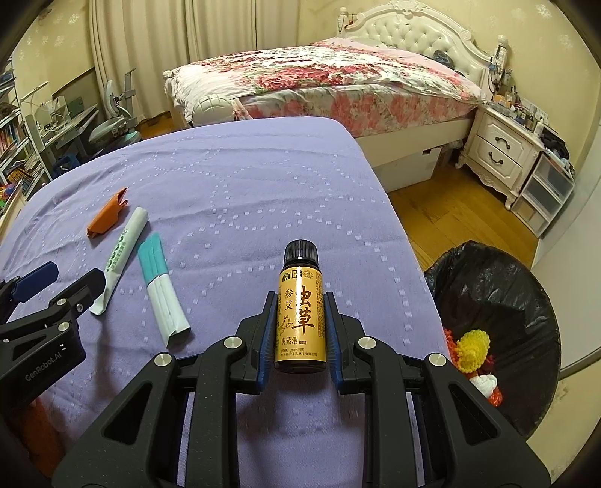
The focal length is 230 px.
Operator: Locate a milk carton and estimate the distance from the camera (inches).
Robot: no milk carton visible
Operator: Which is the more faraway one, the point at (380, 98) or the small yellow-labelled bottle?
Robot: the point at (380, 98)
Operator: Do you have the black-lined trash bin in sight? Yes or no?
Robot: yes
Operator: i need the depth for the point at (103, 216)
Robot: 6.2 in
Operator: Range to the purple tablecloth at (233, 180)?
Robot: 7.9 in
Operator: Which is the closer of the two, the point at (252, 356) or the point at (260, 246)?
Robot: the point at (252, 356)
